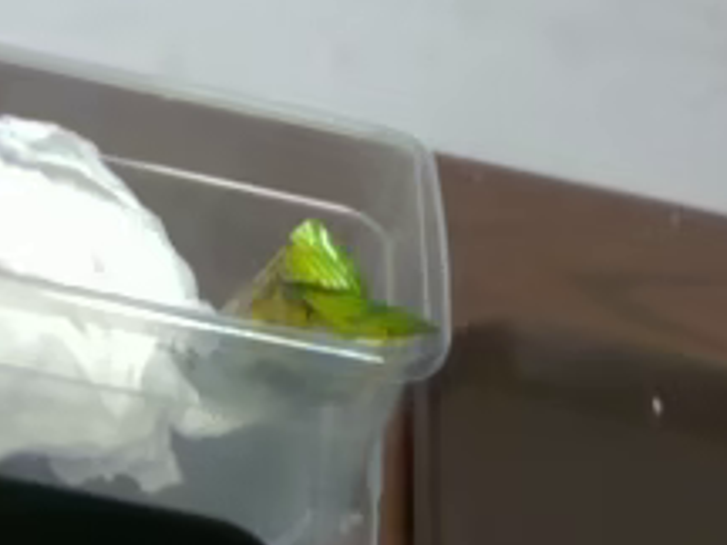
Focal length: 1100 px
> Pixel (715, 48) is less than 49 inches from camera, true?
Yep.
> How far from the camera would you say pixel (476, 31) is in inches? Roughly is fine. Digits only.
23
> Please compare pixel (651, 533) and pixel (318, 371) and say which is nearer to the camera.
pixel (318, 371)
> How far does the camera sit from pixel (21, 186) in inches? Roughly is fine. Digits only.
15
> Between pixel (563, 371) and pixel (106, 402), which is at greater depth?
pixel (563, 371)
> I want to know how far pixel (21, 186) is from pixel (715, 48). (in inches) Roughly is fine. Digits only.
15
